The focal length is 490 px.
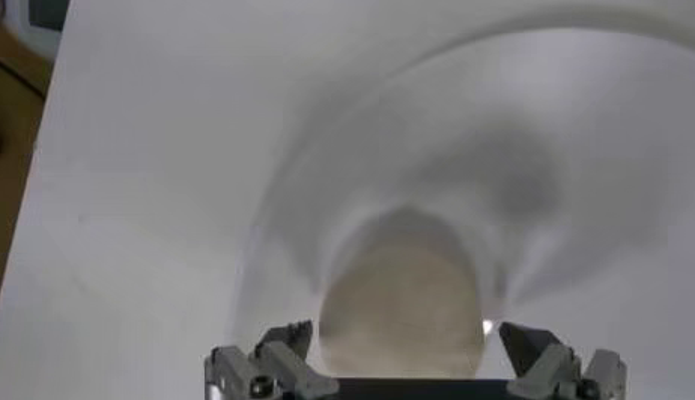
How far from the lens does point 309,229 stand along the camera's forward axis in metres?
0.240

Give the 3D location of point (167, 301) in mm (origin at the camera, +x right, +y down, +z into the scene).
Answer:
(-96, 55, 270)

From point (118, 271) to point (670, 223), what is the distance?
0.285m

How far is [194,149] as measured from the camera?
26.9 cm

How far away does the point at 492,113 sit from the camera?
0.757 ft

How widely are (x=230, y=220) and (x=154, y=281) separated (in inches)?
2.13

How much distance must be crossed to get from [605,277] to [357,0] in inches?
7.40

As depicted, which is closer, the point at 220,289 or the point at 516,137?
the point at 516,137

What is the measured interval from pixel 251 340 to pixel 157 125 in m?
0.125

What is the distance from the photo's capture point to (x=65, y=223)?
0.916ft

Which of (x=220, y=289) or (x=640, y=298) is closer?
(x=640, y=298)

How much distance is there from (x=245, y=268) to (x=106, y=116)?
12.0 cm

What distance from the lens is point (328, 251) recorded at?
0.245 metres

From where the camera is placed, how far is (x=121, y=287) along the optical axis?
274mm

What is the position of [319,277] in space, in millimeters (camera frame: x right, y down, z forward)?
(-13, 39, 246)

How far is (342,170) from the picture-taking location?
0.775 ft

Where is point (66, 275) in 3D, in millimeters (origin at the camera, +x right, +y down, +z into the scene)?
(-153, 42, 278)

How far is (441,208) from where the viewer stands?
0.793 ft

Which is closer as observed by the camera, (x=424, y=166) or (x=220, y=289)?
(x=424, y=166)

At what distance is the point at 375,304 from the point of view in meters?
0.244

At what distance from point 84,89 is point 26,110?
1.054 m
